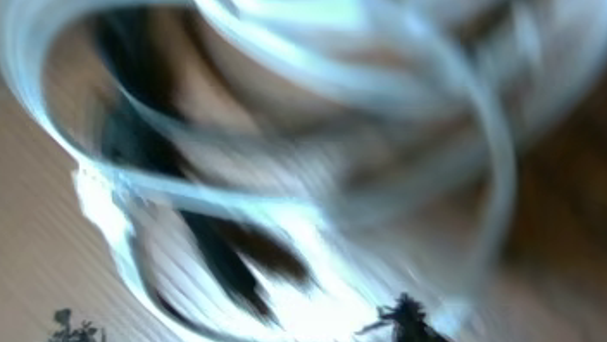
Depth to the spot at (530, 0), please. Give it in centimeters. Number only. 11.3
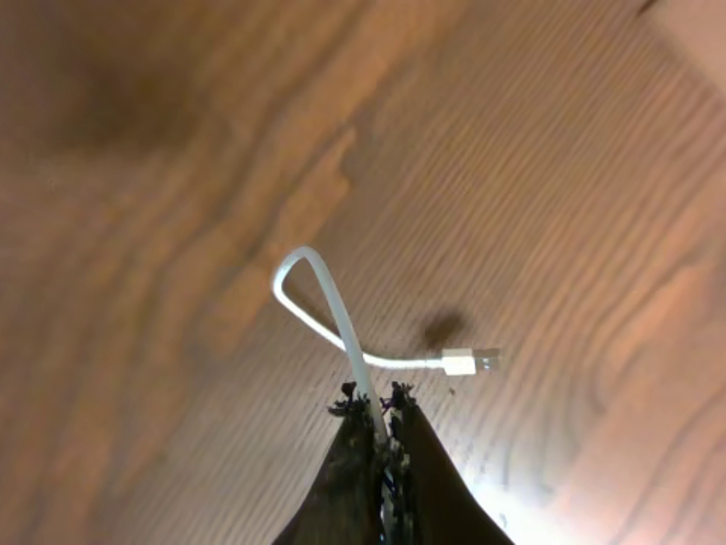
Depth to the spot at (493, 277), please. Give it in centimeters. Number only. 24.8
